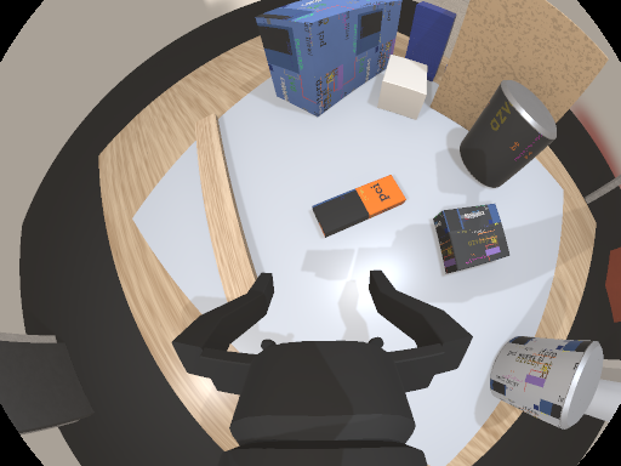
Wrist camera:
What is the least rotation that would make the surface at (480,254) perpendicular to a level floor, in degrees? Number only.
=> 90
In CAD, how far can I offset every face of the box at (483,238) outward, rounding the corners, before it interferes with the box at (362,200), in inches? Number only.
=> 1.3
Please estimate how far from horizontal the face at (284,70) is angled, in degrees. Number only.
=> 90
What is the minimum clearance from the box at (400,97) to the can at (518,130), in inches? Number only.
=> 2.5
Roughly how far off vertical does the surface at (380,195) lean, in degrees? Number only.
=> 90
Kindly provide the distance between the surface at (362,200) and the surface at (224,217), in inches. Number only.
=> 5.1
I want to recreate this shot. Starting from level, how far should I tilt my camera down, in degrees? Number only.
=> 73
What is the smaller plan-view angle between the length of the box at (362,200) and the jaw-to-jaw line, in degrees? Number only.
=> 22
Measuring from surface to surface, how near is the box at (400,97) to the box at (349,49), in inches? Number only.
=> 0.6
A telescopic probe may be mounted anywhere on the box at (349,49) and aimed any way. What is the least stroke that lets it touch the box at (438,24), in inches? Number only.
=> 0.8
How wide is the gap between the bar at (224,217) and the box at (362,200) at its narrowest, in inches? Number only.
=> 2.7
